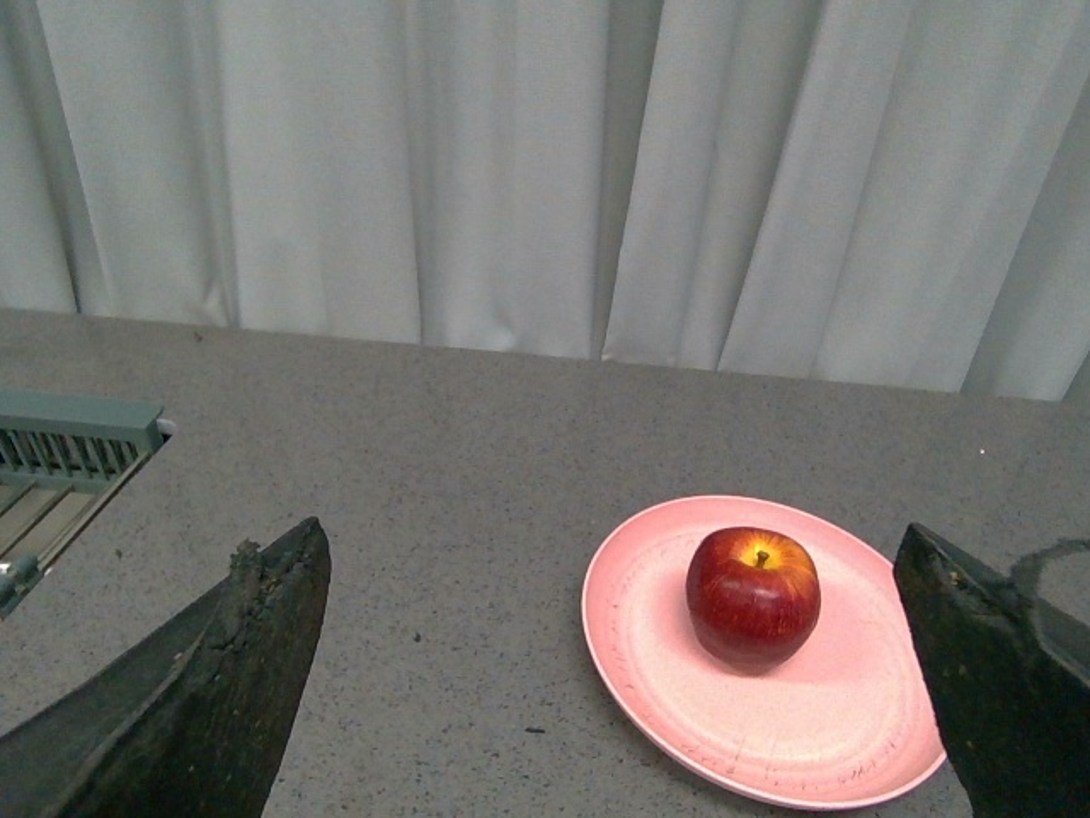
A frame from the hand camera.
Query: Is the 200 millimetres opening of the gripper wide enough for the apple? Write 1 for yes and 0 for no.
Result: 1
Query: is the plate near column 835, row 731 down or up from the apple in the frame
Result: Down.
